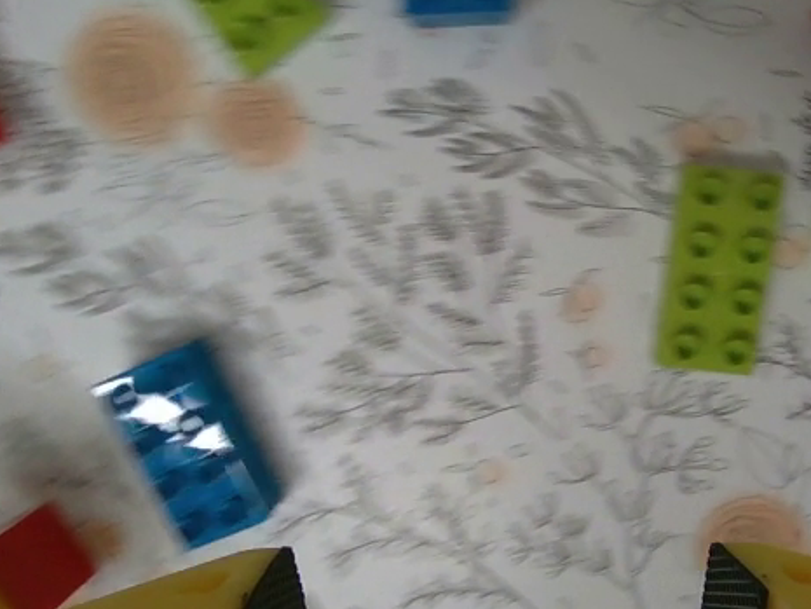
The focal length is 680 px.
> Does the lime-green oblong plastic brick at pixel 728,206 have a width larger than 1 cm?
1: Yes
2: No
1
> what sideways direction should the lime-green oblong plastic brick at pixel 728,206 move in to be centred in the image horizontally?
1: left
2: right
1
